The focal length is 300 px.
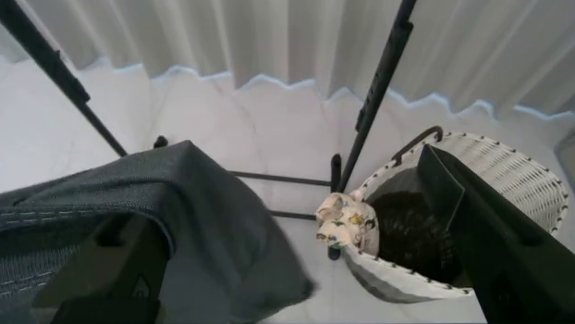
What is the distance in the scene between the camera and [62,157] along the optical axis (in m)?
1.203

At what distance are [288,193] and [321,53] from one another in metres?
0.602

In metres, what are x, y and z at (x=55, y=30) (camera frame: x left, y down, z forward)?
(1.001, -0.570, 1.268)

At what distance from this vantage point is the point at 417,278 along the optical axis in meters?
0.571

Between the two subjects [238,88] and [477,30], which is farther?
[238,88]

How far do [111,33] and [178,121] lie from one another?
495 millimetres

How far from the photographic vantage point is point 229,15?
3.768 ft

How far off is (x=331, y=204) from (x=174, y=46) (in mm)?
1143

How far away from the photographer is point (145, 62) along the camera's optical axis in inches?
53.83

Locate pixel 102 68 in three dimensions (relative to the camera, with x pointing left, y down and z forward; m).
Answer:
(0.909, -0.456, 1.445)

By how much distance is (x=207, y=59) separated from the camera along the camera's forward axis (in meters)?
1.373

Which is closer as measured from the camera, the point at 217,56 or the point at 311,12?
the point at 311,12

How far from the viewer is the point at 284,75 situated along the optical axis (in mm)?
1381

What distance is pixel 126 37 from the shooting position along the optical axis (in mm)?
1341

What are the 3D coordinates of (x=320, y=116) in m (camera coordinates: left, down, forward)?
(-0.146, -0.204, 1.338)

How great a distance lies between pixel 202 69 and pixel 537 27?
1307 millimetres

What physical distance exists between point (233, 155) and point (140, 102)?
1.742ft

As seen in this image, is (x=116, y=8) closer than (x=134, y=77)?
Yes

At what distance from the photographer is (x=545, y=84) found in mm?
1207

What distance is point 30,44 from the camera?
0.604m

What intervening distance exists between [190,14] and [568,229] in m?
1.672
